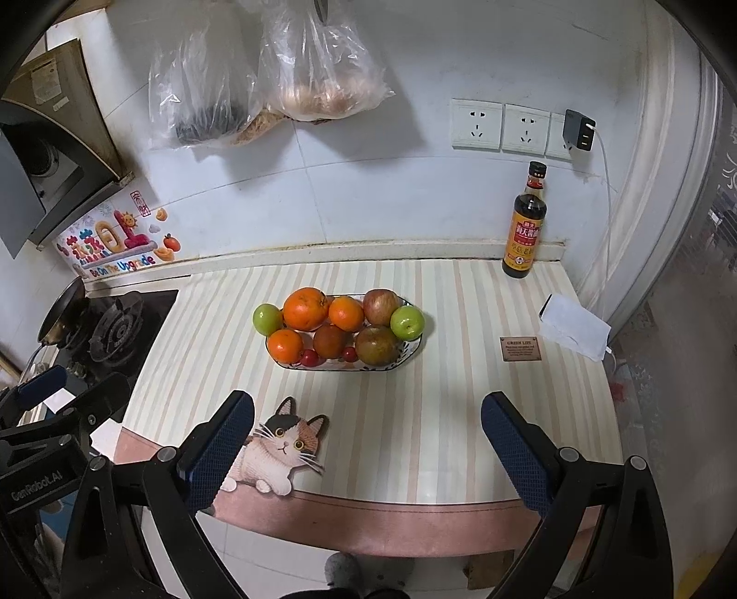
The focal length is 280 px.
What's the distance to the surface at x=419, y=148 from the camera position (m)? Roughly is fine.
0.42 m
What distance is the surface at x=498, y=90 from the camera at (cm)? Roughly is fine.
31 cm
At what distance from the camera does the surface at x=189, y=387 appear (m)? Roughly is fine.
0.47 m
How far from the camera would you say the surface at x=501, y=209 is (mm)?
490 mm
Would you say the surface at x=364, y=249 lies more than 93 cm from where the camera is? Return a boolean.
false
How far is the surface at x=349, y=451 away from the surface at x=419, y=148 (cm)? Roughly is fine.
49 cm
